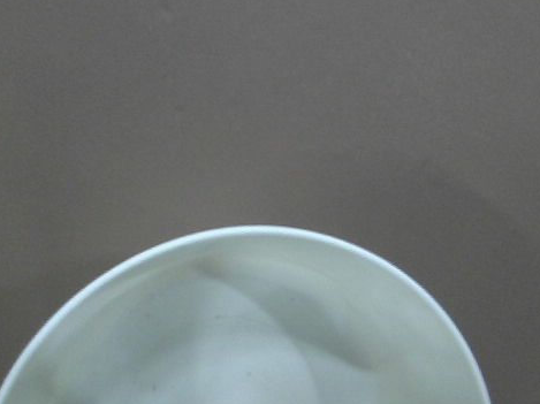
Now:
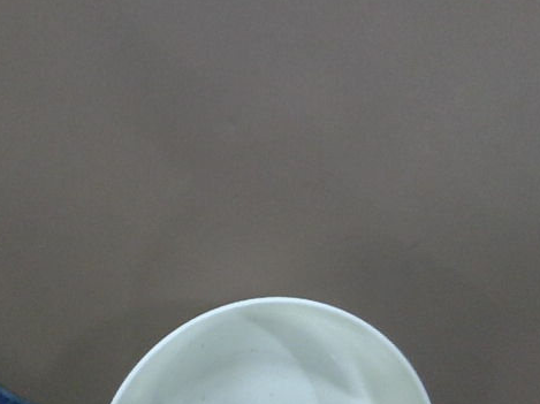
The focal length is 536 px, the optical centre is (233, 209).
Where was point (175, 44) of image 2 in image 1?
out of view
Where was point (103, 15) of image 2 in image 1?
out of view
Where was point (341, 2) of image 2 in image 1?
out of view
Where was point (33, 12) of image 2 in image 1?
out of view
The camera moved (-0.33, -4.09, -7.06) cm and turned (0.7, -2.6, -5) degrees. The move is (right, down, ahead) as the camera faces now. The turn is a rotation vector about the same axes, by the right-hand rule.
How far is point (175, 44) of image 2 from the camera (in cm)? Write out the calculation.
Same point in image 1: out of view, so can't triangulate
Estimated depth ≈ 22.6 cm
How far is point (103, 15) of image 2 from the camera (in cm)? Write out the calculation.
Same point in image 1: out of view, so can't triangulate
Estimated depth ≈ 22.2 cm
